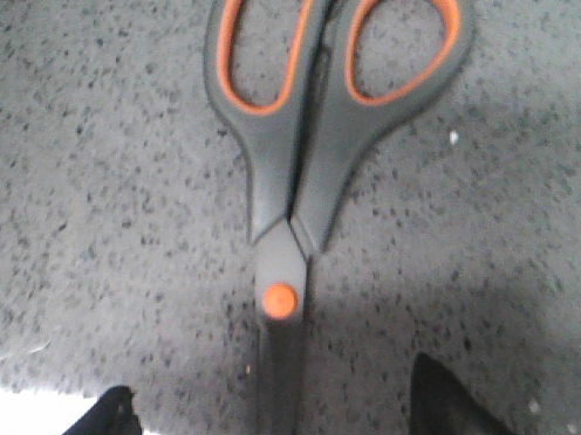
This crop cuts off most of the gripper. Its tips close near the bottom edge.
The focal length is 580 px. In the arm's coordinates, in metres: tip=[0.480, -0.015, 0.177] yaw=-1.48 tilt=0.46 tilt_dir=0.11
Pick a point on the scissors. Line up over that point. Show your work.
Scissors: pixel (296, 180)
Going straight down, the gripper lands at: (284, 392)
Error right in the picture ≈ 0.006 m
Error up in the picture ≈ 0.064 m
Picture right, in the arm's axes = (cos(yaw), sin(yaw)) = (cos(-1.48), sin(-1.48)) = (0.091, -0.996)
Picture up, in the arm's axes = (-sin(yaw), cos(yaw)) = (0.996, 0.091)
Move = error right × picture right + error up × picture up = 0.006 × (0.091, -0.996) + 0.064 × (0.996, 0.091) = (0.064, 0.000) m
Target = tip + move = (0.480, -0.015) + (0.064, 0.000) = (0.544, -0.015) m
Length of the move = √(0.064² + 0.000²) = 0.064 m
Lined up to begin with (within 0.02 m)? 0.064 ≥ 0.02, so no
